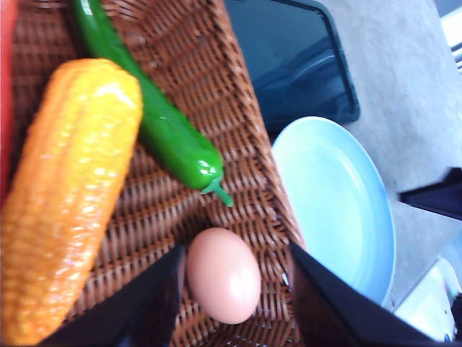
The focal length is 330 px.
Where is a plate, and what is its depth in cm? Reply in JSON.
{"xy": [333, 183], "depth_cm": 36.6}
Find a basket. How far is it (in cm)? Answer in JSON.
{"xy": [182, 41], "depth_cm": 23.6}
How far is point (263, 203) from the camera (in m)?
0.222
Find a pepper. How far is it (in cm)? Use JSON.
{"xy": [185, 152], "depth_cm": 20.3}
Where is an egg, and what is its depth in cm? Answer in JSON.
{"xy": [224, 275], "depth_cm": 19.4}
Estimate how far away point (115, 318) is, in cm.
7.6
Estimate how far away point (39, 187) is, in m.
0.140
